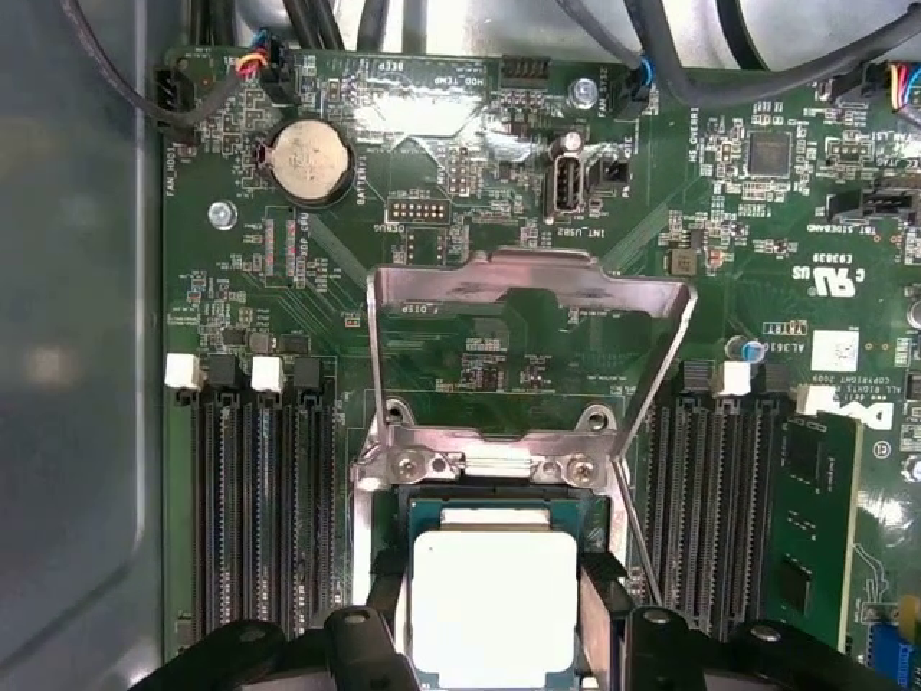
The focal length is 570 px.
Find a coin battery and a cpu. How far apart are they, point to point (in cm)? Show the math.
Coin battery: pixel (310, 159), depth ≈ 14.6 cm
Cpu: pixel (494, 599), depth ≈ 14.4 cm
Difference in the image plane ≈ 12.2 cm
Depth difference = 14.6 - 14.4 = 0.2 cm
Straight-line distance = √(difference in the image plane² + depth difference²) = √(12.2² + 0.2²) = 12.2 cm
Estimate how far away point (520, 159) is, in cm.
15.3
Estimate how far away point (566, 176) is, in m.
0.142
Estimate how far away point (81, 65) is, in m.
0.120
